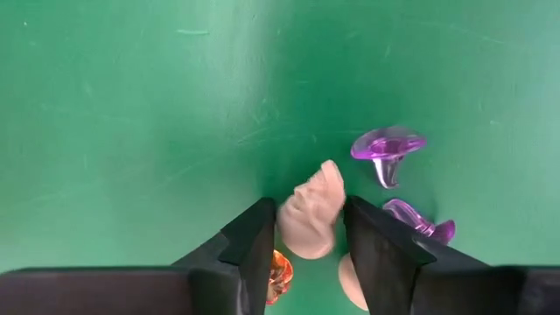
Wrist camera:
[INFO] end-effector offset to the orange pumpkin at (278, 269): left by 1.1 centimeters, then down by 1.8 centimeters, then back by 1.2 centimeters
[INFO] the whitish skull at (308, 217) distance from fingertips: 1.6 centimeters
